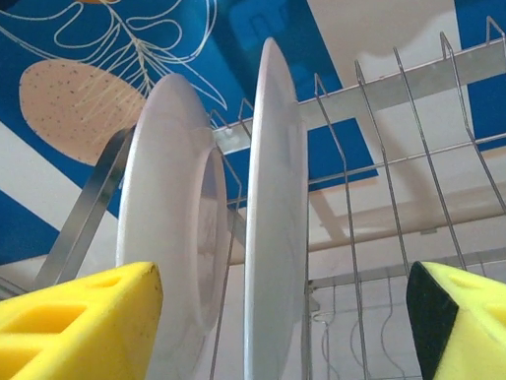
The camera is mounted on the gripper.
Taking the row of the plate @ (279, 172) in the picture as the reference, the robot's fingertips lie below it.
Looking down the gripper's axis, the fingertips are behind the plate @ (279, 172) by 55 mm.
